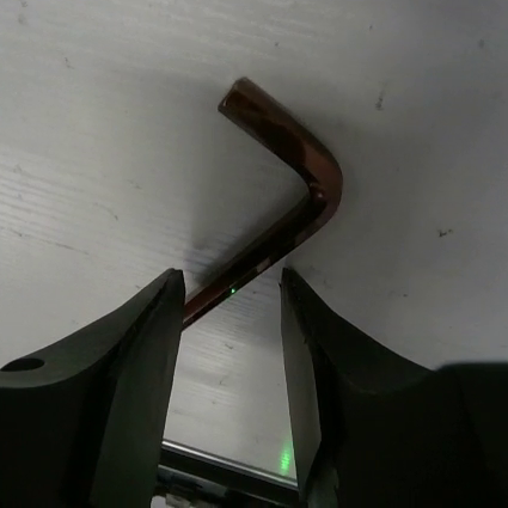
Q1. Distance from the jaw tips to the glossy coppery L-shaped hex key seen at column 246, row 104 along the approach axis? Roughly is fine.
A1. 6 millimeters

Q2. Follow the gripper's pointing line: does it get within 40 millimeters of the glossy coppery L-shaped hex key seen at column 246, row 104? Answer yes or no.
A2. no

